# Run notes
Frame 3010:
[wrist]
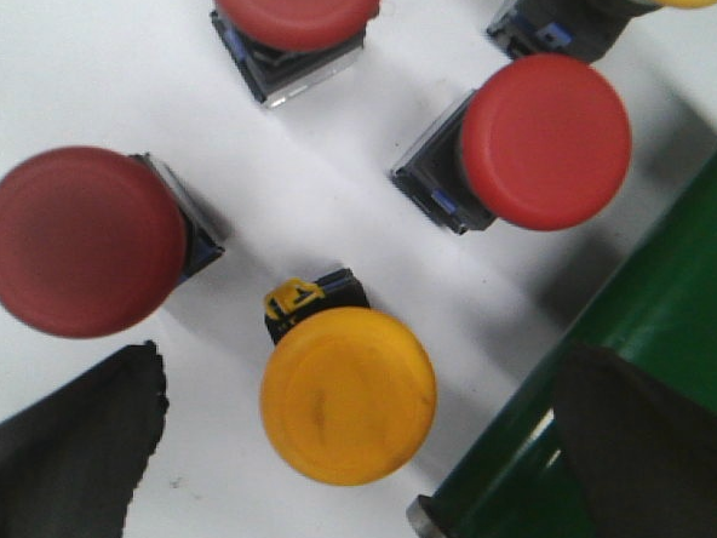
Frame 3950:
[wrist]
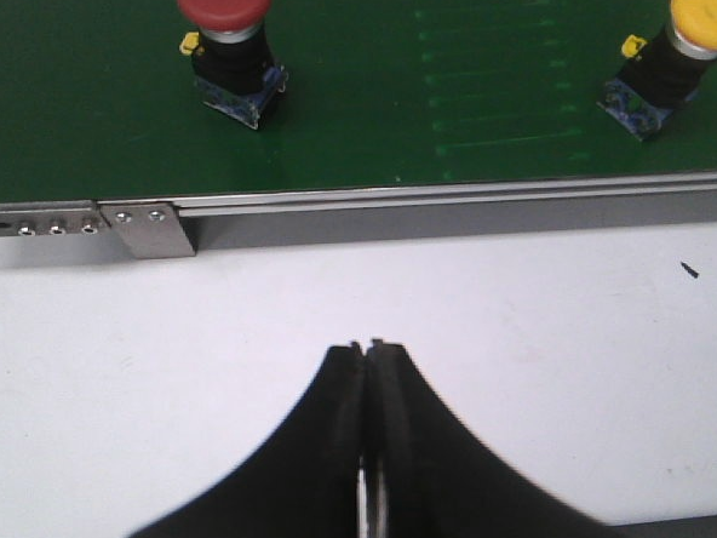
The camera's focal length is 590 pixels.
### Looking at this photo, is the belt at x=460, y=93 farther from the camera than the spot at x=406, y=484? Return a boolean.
True

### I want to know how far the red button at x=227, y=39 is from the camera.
Depth: 25.3 centimeters.

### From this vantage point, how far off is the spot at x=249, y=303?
Looks like 34.3 centimeters.

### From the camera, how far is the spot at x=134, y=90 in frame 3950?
30.6 centimeters from the camera.

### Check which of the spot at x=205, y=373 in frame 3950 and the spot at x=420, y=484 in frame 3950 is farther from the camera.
That would be the spot at x=205, y=373 in frame 3950.

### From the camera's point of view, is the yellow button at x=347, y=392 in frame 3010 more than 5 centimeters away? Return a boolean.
True

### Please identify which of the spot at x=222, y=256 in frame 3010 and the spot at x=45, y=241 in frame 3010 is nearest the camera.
Looks like the spot at x=45, y=241 in frame 3010.

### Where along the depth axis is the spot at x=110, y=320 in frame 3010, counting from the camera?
Its depth is about 11.8 centimeters.

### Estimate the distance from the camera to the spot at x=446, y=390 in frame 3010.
20.8 centimeters.

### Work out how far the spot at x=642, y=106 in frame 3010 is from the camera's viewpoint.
Depth: 20.8 centimeters.

